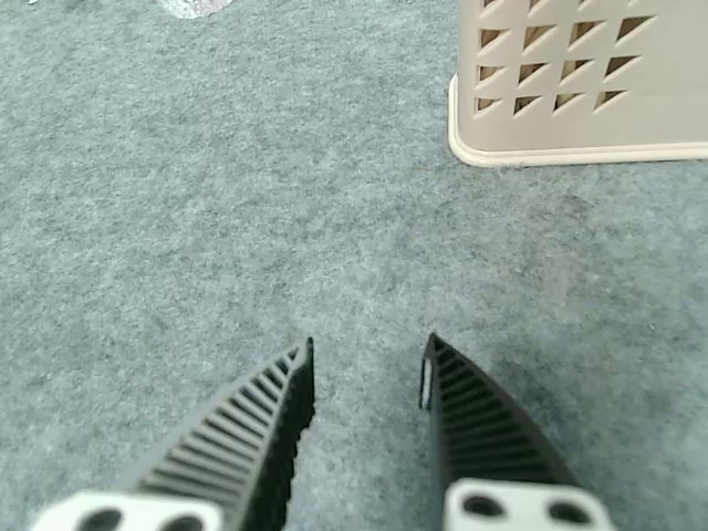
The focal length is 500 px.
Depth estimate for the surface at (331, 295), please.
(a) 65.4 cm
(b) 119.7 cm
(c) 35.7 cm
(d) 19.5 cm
(d)
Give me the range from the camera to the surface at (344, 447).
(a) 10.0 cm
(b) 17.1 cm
(b)
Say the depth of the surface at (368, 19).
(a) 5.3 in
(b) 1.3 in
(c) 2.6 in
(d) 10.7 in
(d)
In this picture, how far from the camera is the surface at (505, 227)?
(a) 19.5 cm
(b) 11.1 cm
(a)
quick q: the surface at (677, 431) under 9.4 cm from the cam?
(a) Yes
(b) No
(b)
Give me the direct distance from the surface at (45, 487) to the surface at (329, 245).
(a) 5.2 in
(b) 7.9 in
(a)
